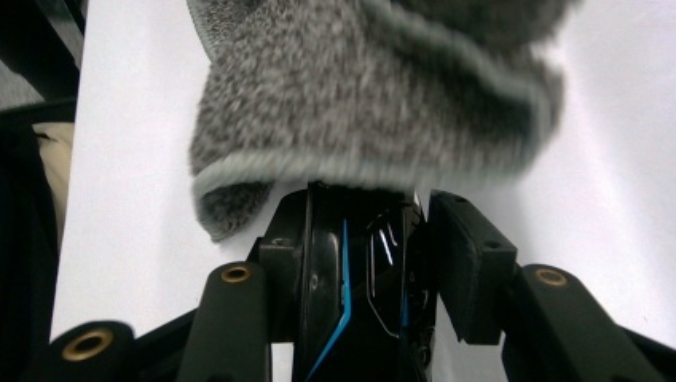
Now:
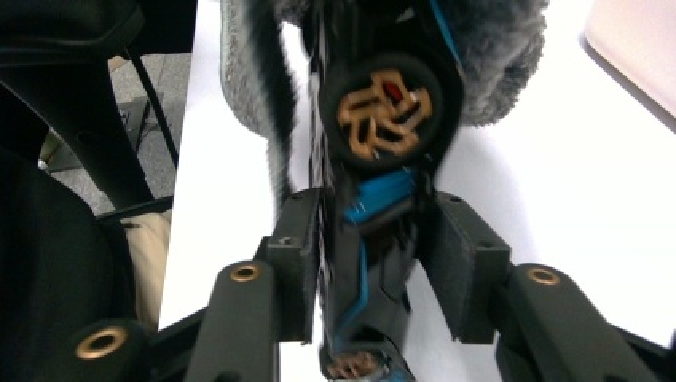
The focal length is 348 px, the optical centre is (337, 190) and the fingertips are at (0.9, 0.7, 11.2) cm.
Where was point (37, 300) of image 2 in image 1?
out of view
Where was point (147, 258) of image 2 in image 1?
[64, 182]
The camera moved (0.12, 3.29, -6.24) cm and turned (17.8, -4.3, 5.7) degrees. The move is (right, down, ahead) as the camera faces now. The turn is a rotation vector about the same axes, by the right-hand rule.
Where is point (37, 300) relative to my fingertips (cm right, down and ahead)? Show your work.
Same point in image 1: out of view, so can't triangulate
Estimated depth ≈ 22.9 cm
Right of the camera ≈ -20.0 cm
Down from the camera ≈ 7.3 cm
Offset = (right, down, depth) - fingertips = (-20.0, 7.3, 22.9) - (0.9, 0.7, 11.2) = (-20.9, 6.6, 11.7) cm
Would closing now pinch that exact spot? no
